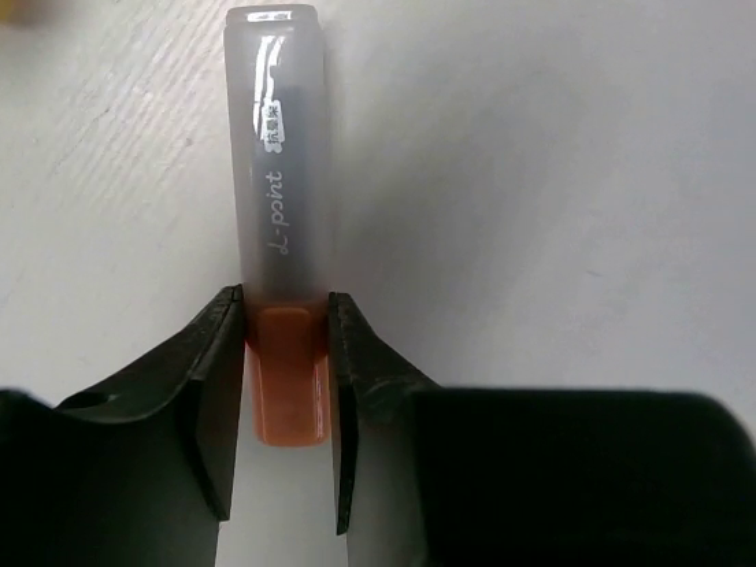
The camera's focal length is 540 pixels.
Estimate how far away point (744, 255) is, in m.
0.167
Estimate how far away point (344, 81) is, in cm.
15.1
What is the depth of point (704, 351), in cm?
17.5
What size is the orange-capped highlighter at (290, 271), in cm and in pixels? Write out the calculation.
True size ≈ 11.5 cm
Opposite edges: (271, 5), (303, 445)
Size in the image = √((303 - 271)² + (445 - 5)²) = 441 px
